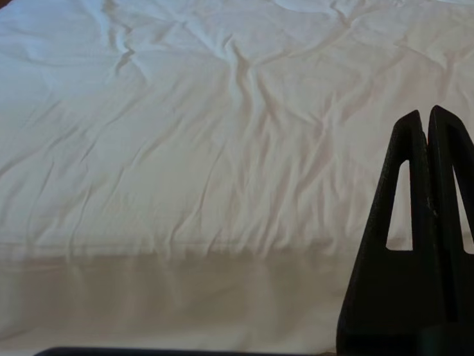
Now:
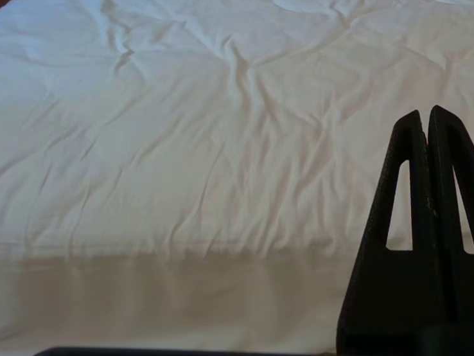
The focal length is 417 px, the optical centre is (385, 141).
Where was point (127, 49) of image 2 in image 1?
[128, 49]
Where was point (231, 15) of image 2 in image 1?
[232, 14]
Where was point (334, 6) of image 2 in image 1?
[335, 6]
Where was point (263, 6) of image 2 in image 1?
[264, 6]
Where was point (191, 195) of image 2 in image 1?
[192, 195]
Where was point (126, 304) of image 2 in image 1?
[127, 304]
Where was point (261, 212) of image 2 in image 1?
[262, 212]
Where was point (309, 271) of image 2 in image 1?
[310, 271]
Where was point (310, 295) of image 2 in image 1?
[311, 295]
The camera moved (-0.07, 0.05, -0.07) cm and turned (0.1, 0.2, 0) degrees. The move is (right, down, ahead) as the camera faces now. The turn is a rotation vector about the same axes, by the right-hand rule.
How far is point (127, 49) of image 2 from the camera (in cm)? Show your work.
Same point in image 1: (128, 49)
Lens distortion: small
Corrected for the turn = (128, 49) rotated by (-0.1, -0.2, 0) degrees = (126, 50)
Shift in x = 126 − 127 = -1 px, too small to triangulate
Depth by eye ≈ 65.1 cm
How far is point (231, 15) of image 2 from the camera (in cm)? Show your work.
Same point in image 1: (232, 14)
Lens distortion: small
Corrected for the turn = (232, 14) rotated by (-0.1, -0.2, 0) degrees = (230, 15)
Shift in x = 230 − 231 = -1 px, too small to triangulate
Depth by eye ≈ 73.0 cm
